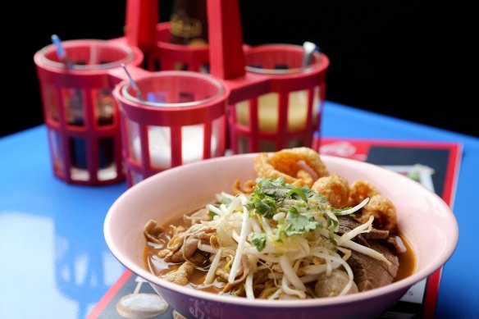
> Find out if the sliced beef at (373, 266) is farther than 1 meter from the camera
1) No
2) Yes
1)
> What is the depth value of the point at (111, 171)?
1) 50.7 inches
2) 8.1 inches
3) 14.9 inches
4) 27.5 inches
4)
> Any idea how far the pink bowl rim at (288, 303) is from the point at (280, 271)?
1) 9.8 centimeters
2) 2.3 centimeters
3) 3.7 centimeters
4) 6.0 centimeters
3)
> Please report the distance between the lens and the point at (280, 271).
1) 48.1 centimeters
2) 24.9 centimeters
1)
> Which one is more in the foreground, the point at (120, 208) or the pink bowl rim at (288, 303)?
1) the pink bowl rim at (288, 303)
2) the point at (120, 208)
1)
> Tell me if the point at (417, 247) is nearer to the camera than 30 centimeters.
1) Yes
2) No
2)
